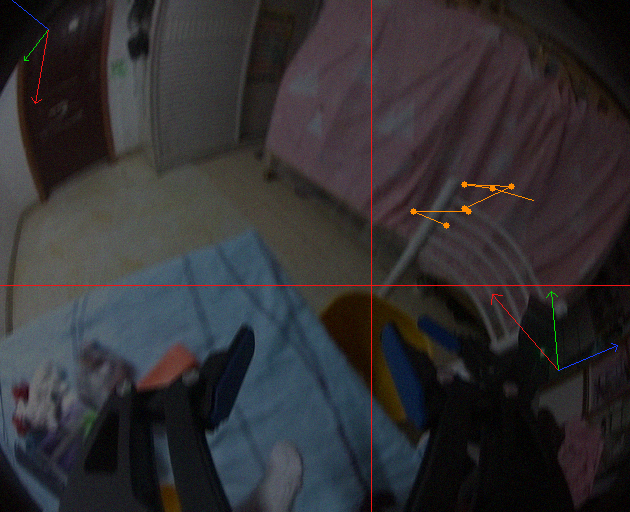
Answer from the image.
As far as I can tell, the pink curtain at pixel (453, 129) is 84.8 cm from the camera.
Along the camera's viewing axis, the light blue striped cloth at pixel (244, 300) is 24.6 cm out.
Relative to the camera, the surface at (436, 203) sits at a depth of 44.3 cm.
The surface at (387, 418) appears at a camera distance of 20.2 cm.
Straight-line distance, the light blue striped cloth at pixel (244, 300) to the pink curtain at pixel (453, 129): 114.6 cm.
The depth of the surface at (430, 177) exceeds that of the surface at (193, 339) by 80.2 cm.
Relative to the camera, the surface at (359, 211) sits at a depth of 124.7 cm.
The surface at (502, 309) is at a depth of 90.3 cm.
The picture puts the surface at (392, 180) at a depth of 108.2 cm.
